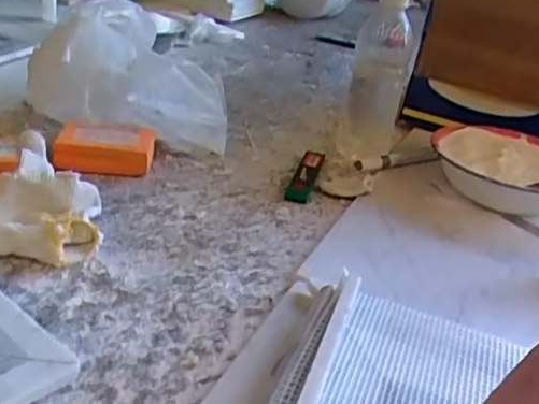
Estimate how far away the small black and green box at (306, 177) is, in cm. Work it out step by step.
Edge pixels: (316, 151), (293, 202)
Real size ≈ 5.9 cm
Size in the image = sqrt((316 - 293)^2 + (202 - 151)^2) = 56 px
Focal length ≈ 630 px
Depth = focal length * real size / size in the image = 630 * 5.9 / 56 = 66.4 cm
